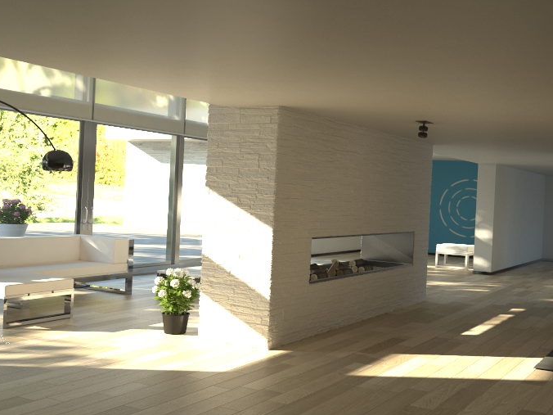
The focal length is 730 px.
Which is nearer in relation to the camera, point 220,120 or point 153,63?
point 153,63

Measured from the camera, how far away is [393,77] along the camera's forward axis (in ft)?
13.6

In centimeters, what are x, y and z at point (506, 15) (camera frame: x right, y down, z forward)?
(85, -71, 264)

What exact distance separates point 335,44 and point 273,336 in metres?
3.12

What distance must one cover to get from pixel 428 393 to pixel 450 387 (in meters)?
0.25

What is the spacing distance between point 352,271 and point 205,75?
376 cm

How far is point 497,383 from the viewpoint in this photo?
500 centimetres

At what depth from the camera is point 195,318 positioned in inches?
280

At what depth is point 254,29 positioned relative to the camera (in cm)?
314

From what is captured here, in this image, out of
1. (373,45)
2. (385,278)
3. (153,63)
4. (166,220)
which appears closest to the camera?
(373,45)

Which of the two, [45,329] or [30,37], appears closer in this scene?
[30,37]

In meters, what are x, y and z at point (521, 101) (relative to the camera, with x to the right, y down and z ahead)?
(1.67, -0.72, 4.84)

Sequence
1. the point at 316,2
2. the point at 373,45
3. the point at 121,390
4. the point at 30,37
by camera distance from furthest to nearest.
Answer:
the point at 121,390, the point at 30,37, the point at 373,45, the point at 316,2

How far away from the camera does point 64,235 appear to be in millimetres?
8601

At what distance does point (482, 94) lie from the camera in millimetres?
4609

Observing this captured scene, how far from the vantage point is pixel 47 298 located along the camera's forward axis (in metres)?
8.05

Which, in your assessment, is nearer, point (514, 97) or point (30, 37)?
point (30, 37)

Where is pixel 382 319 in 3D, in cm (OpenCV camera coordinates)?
(110, 116, 748)

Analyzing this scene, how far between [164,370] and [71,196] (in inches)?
192

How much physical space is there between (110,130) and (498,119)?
18.7ft

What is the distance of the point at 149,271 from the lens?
420 inches

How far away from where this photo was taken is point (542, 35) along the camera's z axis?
2.92 m

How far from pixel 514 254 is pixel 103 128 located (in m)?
8.41
